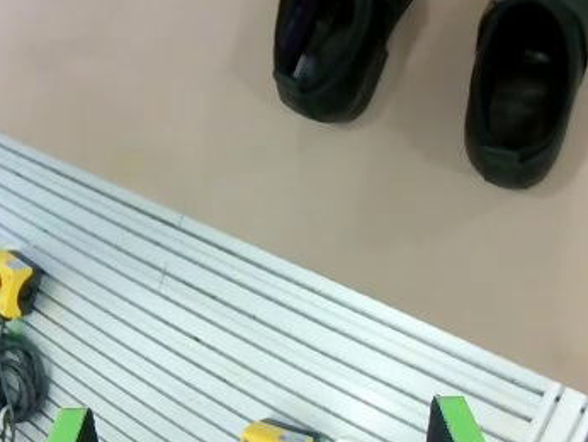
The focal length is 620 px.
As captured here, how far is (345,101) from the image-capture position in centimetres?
48.0

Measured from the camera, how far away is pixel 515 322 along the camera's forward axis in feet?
1.527

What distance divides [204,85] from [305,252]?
192 mm

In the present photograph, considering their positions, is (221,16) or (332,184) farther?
(221,16)

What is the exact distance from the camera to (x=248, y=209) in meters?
0.569

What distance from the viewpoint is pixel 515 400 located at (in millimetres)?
586

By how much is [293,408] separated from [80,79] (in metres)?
0.451

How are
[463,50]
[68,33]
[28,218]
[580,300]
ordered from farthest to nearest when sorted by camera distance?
[28,218], [68,33], [463,50], [580,300]

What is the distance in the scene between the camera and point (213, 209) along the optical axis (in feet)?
1.924

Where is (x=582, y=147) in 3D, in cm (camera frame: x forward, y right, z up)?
(44.4, 22.4, 5.8)

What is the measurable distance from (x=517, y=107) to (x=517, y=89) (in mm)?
15

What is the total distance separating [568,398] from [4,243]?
0.835 meters

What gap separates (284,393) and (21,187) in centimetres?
52.8

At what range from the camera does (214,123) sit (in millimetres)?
585

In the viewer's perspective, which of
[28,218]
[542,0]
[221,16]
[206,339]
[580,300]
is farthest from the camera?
[28,218]

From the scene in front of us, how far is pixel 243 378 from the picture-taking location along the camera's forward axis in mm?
723

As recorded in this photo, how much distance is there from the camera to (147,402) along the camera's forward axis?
0.789 metres

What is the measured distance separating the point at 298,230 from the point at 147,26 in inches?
10.94

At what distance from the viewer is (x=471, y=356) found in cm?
60.8

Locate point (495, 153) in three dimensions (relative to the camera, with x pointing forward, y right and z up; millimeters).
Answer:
(382, 129, 43)

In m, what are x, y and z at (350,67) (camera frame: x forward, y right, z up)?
(0.456, 0.044, 0.116)

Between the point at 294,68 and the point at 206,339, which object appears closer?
the point at 294,68

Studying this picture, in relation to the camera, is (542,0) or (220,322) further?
(220,322)
